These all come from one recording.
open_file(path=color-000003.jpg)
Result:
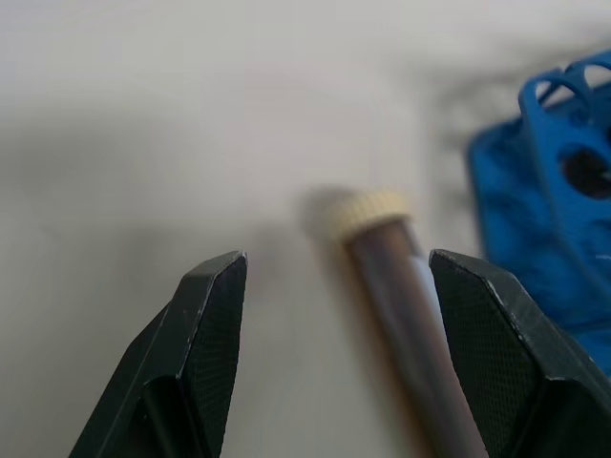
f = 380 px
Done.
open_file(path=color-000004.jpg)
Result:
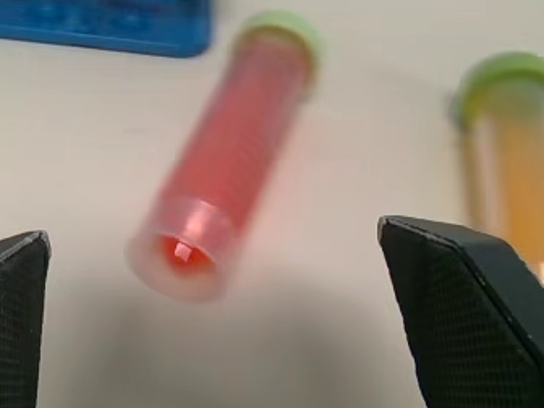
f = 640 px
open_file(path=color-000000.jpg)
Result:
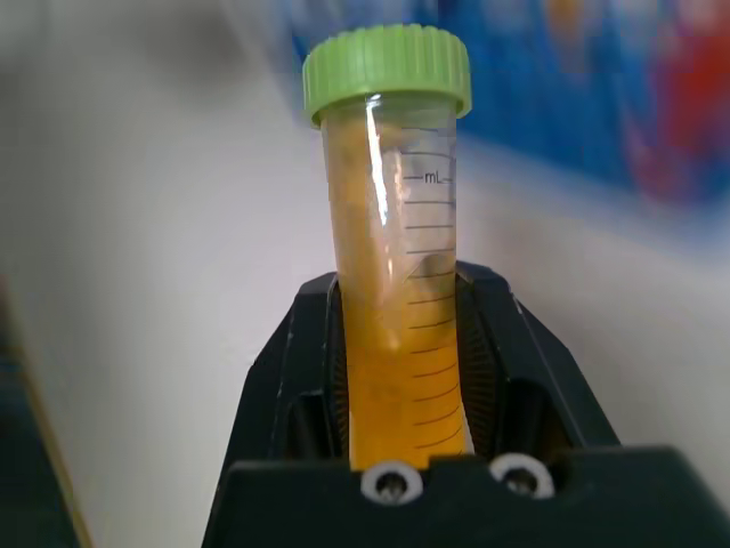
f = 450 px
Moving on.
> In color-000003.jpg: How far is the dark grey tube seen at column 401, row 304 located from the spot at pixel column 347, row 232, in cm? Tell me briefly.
About 3.3 centimeters apart.
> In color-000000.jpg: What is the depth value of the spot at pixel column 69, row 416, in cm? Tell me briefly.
About 17.9 centimeters.
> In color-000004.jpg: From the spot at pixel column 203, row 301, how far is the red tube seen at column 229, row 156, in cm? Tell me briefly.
approx 4.3 centimeters
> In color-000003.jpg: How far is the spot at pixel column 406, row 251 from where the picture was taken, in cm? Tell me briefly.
Around 14.0 centimeters.
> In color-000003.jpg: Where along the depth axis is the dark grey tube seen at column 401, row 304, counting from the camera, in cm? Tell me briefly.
Roughly 13.3 centimeters from the viewpoint.
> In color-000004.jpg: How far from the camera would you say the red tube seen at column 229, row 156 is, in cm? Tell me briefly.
About 18.5 centimeters.
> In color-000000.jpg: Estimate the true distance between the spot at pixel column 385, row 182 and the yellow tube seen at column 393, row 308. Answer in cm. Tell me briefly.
Close to 2.5 centimeters.
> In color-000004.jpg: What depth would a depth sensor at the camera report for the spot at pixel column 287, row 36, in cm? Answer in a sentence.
That's 24.2 centimeters.
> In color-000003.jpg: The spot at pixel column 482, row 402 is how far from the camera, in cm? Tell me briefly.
Depth: 7.4 centimeters.
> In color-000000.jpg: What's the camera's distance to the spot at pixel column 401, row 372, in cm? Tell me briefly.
9.1 centimeters from the camera.
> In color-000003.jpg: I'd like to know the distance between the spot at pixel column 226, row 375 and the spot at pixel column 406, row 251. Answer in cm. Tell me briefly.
Straight line: 8.4 centimeters.
